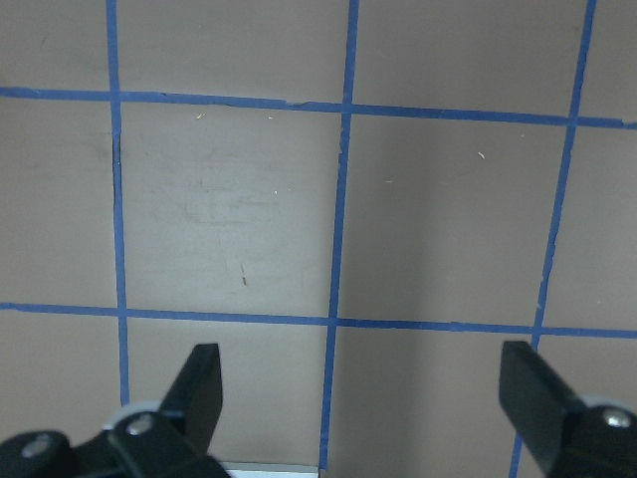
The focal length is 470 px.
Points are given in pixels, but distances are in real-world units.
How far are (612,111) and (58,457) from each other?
1.853 feet

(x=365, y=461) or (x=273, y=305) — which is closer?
(x=273, y=305)

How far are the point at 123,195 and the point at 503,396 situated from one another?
46.0 centimetres

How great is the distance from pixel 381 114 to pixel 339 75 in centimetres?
5.9

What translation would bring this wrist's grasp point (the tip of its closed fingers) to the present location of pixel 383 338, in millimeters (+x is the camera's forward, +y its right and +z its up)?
(384, 55, -79)

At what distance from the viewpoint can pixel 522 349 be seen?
0.438ft

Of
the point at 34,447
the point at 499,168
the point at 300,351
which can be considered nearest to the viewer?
the point at 34,447

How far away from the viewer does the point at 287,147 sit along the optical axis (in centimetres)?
49.4

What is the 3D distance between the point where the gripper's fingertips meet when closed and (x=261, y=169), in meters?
0.366

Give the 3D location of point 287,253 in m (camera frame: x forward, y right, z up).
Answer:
(0.519, -0.044, -0.018)

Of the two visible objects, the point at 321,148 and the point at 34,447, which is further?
the point at 321,148

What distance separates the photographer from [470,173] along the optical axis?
1.651 feet

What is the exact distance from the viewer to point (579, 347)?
21.68 inches

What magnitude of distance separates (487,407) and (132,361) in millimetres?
427

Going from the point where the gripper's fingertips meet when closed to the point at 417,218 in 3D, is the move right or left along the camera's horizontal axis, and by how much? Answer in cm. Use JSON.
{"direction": "right", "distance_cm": 8.8}

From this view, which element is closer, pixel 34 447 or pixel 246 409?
pixel 34 447

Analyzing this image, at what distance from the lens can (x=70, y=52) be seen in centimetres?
46.9

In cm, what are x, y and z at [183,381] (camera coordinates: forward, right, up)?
(11.9, -3.7, -3.7)

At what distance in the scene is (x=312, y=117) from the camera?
1.599 feet

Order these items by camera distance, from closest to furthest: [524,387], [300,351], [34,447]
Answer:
1. [34,447]
2. [524,387]
3. [300,351]

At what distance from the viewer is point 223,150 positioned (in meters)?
0.493

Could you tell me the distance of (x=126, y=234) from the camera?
0.511 meters

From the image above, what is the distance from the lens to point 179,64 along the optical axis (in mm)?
473

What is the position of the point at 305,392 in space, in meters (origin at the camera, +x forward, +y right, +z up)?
(0.556, -0.026, -0.186)

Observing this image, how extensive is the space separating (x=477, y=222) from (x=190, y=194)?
0.315 m

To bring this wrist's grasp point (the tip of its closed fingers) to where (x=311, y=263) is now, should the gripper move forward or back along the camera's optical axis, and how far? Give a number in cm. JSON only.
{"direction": "forward", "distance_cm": 36.3}
